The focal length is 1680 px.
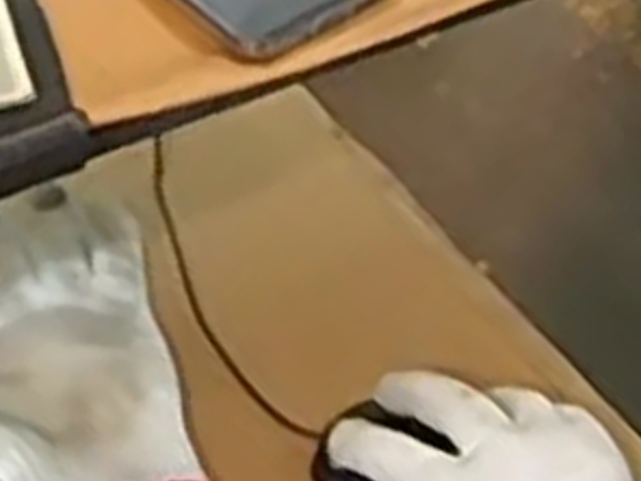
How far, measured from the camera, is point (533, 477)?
26.36 inches

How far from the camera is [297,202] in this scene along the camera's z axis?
0.834 meters

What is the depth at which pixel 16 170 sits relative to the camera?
23.21 inches

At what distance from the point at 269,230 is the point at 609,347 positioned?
79.4cm

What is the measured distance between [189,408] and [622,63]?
1.080 m

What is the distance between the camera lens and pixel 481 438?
2.232 feet

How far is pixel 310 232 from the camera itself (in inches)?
32.32

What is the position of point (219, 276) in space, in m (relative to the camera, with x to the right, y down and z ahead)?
(-0.048, 0.017, 0.800)

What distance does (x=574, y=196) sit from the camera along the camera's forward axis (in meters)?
1.639

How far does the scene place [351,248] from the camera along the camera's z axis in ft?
2.681

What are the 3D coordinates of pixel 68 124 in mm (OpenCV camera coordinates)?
(-89, -41, 596)

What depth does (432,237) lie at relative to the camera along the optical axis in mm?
829

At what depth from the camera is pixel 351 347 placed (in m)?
0.775

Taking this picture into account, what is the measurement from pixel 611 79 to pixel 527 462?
3.615 feet

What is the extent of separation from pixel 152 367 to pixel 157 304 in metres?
0.039

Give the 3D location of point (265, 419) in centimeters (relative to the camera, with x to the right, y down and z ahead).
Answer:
(-2.5, 8.0, 75.1)

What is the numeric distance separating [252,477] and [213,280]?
0.109 m
